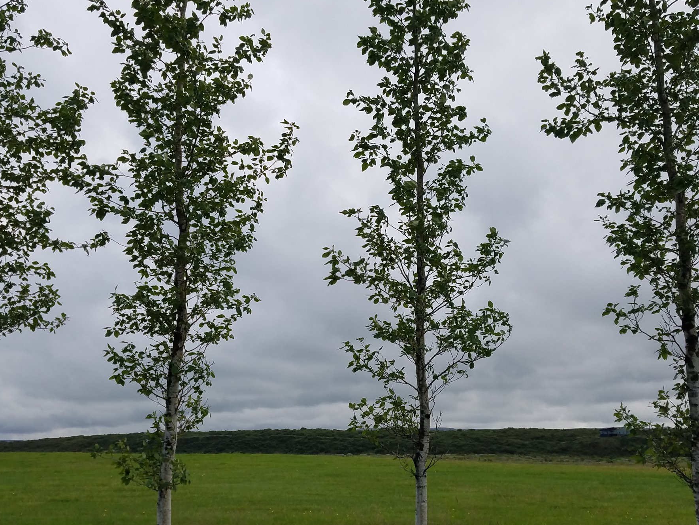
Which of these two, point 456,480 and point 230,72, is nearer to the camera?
point 230,72

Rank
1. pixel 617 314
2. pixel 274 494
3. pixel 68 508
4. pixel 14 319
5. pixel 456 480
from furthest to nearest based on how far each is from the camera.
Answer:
pixel 456 480 > pixel 274 494 > pixel 68 508 > pixel 14 319 > pixel 617 314

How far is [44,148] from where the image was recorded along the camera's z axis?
13.9 metres

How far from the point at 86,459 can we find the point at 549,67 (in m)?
71.7

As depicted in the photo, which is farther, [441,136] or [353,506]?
[353,506]

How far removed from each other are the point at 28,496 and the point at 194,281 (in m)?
32.9

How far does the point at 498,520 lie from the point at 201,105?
24.9 metres

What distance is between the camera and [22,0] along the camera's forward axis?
1481 centimetres

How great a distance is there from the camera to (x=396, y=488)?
1654 inches

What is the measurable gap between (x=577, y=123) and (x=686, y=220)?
113 inches

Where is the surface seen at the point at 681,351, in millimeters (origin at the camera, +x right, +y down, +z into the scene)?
(6217, 1670, 10928)

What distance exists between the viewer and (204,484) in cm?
4395

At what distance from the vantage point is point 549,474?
53731 millimetres

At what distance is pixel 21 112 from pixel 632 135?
14.1m

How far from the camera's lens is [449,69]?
13.3 meters

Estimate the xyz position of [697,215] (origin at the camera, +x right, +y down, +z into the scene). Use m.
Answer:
(6.53, -0.88, 10.98)

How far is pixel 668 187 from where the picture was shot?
11057mm

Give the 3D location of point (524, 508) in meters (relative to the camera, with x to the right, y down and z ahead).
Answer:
(9.78, 13.72, 32.26)

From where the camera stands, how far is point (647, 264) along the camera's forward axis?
11215 mm

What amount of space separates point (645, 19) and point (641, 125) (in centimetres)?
214

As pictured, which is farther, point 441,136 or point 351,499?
point 351,499

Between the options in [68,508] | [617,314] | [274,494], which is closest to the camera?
[617,314]

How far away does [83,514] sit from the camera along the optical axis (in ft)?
95.7
